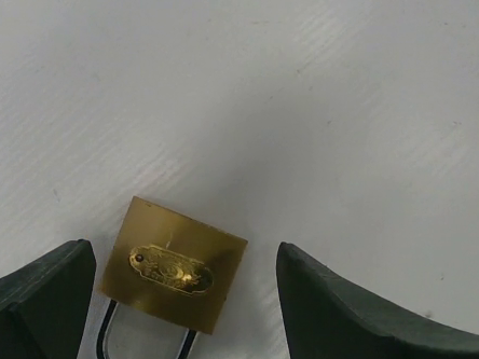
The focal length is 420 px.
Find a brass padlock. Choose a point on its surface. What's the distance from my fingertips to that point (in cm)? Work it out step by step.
Where the fingertips would meet: pixel (183, 248), depth ≈ 15.0 cm
Brass padlock: pixel (172, 267), depth ≈ 16.0 cm
Forward = object depth - fingertip depth = 16.0 - 15.0 = 1.0 cm
Right of the fingertips ≈ -0.5 cm
Down from the fingertips ≈ 0.9 cm
Straight-line distance = sqrt(forward^2 + right^2 + down^2) = sqrt(1.0^2 + (-0.5)^2 + 0.9^2) = 1.4 cm
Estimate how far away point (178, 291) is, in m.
0.16
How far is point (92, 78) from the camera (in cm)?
17.5
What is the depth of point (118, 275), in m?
0.16
